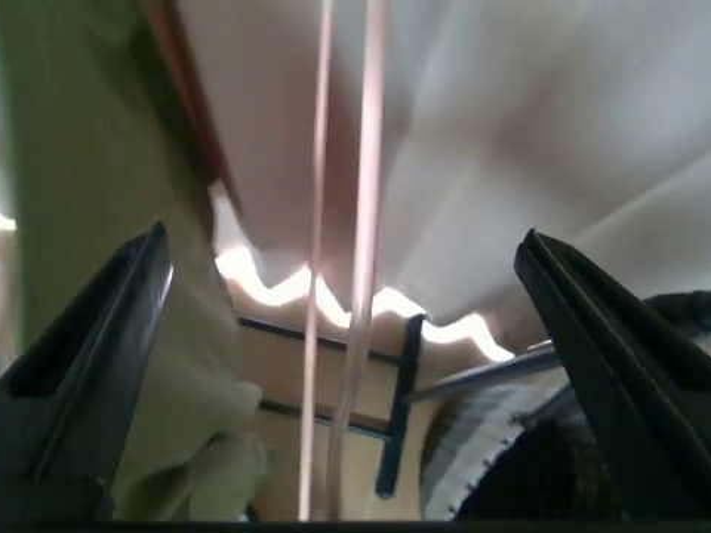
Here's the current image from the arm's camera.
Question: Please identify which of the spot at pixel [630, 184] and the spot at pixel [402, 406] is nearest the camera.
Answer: Between the spot at pixel [402, 406] and the spot at pixel [630, 184], the nearer to the camera turns out to be the spot at pixel [630, 184].

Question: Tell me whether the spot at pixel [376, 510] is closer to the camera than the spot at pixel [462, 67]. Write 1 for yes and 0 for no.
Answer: 0

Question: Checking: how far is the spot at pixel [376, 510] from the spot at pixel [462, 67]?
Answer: The straight-line distance between the spot at pixel [376, 510] and the spot at pixel [462, 67] is 89 cm.

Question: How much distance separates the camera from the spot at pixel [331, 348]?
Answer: Measured from the camera, the spot at pixel [331, 348] is 105 cm away.

